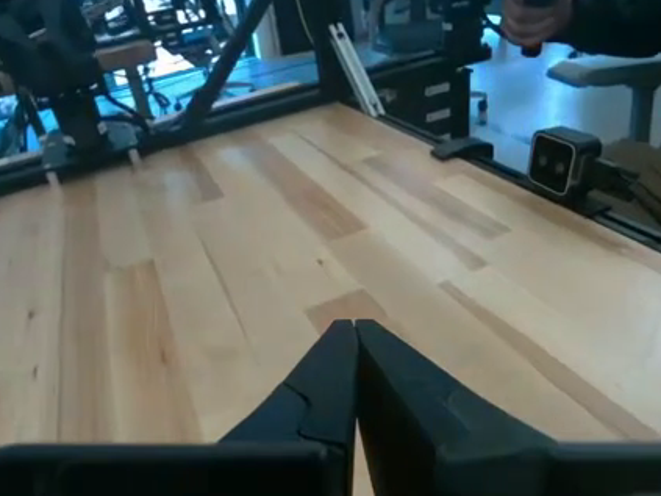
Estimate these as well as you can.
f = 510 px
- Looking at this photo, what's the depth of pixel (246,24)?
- ~26.5 inches
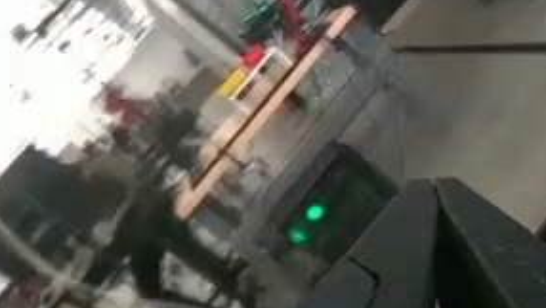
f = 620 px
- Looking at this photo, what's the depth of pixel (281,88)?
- ~108.3 inches
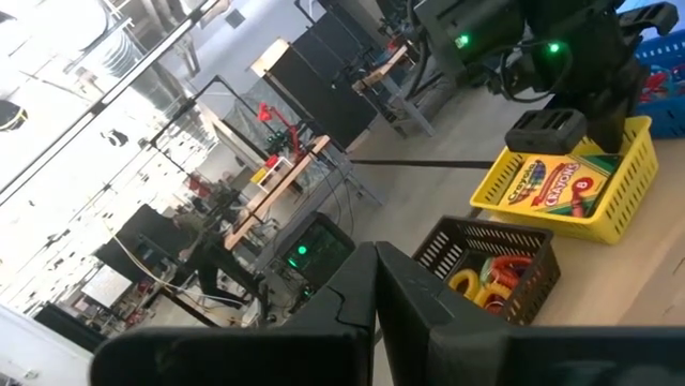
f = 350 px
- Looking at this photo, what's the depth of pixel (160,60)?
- ~129.9 inches
